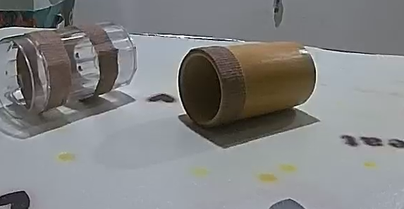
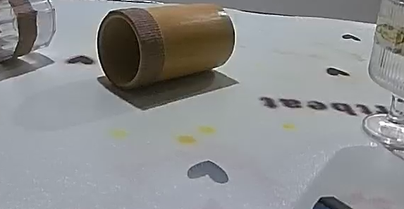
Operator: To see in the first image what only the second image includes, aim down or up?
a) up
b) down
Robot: b) down
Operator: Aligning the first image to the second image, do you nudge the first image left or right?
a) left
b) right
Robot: a) left
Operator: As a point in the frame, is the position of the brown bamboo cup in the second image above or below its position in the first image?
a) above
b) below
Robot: a) above
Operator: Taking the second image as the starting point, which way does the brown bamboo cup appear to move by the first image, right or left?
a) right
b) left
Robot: a) right
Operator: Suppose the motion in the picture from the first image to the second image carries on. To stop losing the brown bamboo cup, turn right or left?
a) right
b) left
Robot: b) left
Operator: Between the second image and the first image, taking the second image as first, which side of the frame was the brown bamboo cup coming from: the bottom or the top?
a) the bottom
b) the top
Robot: b) the top
